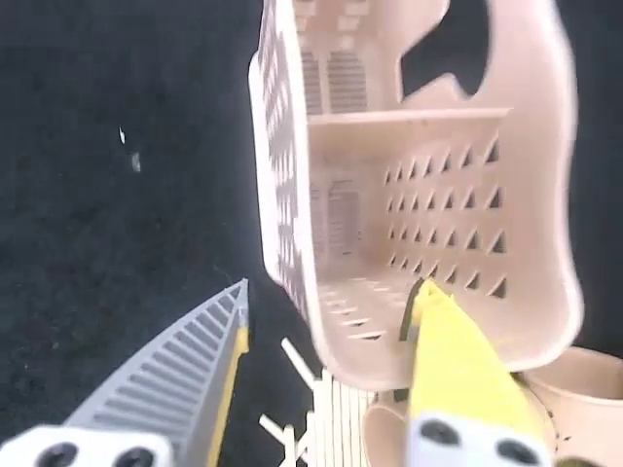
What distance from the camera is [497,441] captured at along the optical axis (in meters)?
0.073

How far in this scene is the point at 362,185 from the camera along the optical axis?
0.239m

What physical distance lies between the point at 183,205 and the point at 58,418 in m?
0.139

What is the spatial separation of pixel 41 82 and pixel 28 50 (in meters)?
0.019

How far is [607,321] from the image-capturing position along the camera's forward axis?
295mm

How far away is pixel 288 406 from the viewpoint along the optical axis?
0.268 metres

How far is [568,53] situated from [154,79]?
262 millimetres

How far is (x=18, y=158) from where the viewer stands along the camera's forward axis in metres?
0.250

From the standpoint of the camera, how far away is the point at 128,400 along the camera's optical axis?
8.4 centimetres

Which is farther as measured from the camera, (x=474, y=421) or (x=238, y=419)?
(x=238, y=419)

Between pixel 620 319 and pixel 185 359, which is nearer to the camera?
pixel 185 359

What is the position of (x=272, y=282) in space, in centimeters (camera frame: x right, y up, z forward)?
(-1.7, -3.3, 26.4)

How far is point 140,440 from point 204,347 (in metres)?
0.031

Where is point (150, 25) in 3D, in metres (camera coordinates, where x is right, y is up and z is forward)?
(-0.087, 0.117, 0.258)

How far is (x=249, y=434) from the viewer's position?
10.45 inches

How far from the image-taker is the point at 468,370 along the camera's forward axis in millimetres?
92

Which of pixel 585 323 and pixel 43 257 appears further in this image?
pixel 585 323
